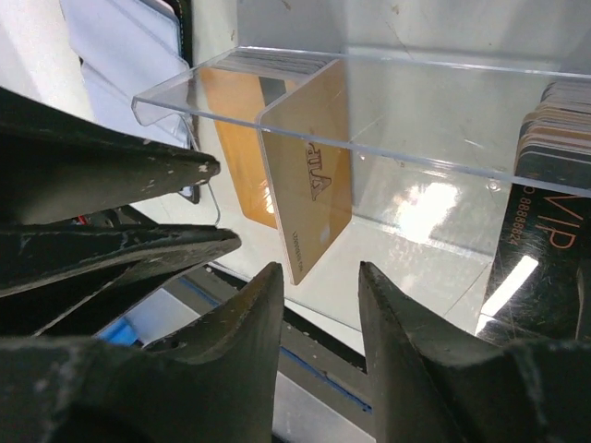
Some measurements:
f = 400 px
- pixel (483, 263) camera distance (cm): 18.5
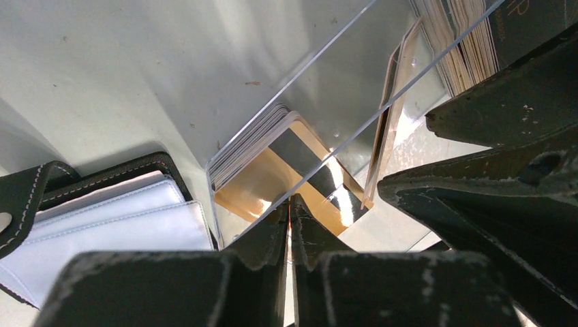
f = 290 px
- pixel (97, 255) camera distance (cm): 3.4
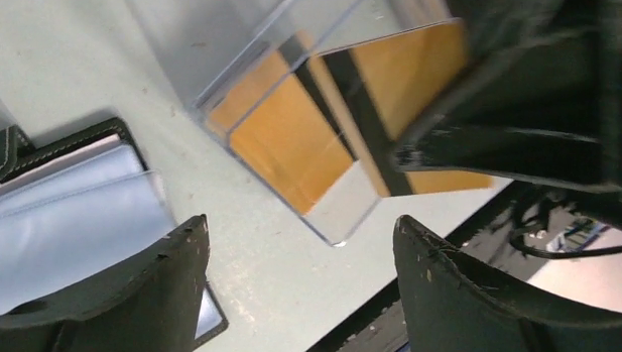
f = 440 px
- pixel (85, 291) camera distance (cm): 8.2
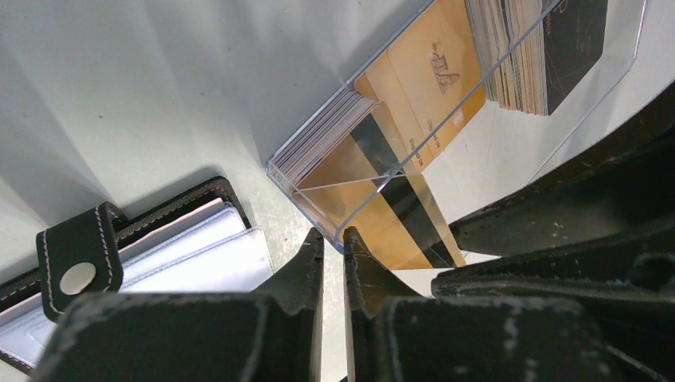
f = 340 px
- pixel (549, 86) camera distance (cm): 18.9
